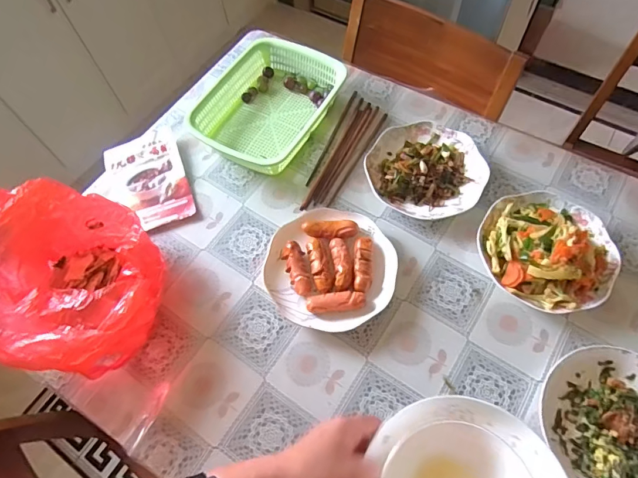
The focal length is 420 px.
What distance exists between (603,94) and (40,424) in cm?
143.5

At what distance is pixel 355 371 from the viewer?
0.608 meters

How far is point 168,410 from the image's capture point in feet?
1.954

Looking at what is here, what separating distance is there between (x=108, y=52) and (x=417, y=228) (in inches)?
59.73

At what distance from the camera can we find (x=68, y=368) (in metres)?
0.551

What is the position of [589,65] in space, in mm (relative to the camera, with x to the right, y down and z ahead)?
(1314, -842, 2043)

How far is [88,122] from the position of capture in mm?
1681

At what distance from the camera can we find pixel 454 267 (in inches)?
26.60

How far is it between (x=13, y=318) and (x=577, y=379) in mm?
779

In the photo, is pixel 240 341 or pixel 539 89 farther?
pixel 539 89

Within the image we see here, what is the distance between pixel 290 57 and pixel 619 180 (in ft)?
2.169

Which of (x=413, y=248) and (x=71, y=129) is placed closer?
(x=413, y=248)

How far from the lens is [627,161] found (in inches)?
46.35

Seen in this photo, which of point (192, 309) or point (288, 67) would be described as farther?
point (288, 67)

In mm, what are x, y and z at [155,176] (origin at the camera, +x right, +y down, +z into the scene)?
(-304, -116, 782)

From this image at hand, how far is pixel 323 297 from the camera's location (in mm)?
624

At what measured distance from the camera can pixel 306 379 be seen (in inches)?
23.88

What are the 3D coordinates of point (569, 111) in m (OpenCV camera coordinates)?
(1.045, -0.535, 1.757)

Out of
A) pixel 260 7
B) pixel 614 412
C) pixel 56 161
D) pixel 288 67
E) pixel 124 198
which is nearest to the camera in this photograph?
pixel 614 412

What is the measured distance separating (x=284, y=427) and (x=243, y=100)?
24.36 inches

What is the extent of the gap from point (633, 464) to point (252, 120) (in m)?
0.796

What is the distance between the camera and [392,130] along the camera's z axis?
78.3 cm

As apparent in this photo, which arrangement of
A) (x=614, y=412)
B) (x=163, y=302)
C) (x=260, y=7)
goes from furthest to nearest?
(x=260, y=7), (x=163, y=302), (x=614, y=412)
